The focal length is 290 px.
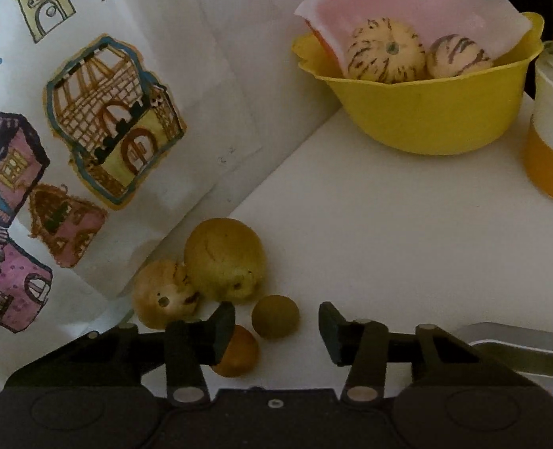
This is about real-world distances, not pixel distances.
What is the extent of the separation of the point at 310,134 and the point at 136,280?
0.217 metres

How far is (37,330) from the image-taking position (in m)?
0.159

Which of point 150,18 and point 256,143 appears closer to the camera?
point 150,18

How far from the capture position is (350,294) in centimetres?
18.0

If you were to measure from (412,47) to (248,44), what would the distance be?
0.435 feet

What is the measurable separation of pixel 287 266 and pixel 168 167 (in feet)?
0.370

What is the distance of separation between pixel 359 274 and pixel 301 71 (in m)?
0.198

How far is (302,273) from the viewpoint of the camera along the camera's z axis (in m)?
0.201

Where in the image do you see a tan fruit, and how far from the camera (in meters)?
(163, 298), 0.184 meters

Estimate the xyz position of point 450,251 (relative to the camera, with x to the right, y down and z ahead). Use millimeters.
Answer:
(114, 16, 170)

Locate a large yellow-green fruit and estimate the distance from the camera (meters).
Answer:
(224, 259), 0.174 meters

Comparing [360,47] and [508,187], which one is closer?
[360,47]

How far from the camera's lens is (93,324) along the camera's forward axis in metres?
0.200

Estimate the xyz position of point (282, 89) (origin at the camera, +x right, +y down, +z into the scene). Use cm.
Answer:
(0.6, -12.5, 25.4)

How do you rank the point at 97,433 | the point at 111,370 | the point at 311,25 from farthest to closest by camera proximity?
1. the point at 311,25
2. the point at 111,370
3. the point at 97,433

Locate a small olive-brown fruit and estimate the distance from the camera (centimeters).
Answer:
(275, 317), 16.5 centimeters

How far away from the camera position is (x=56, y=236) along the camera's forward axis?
15.2 centimetres

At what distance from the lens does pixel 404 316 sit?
0.158m

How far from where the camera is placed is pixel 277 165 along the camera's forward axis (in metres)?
0.285

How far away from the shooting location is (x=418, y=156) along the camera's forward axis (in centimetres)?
22.8
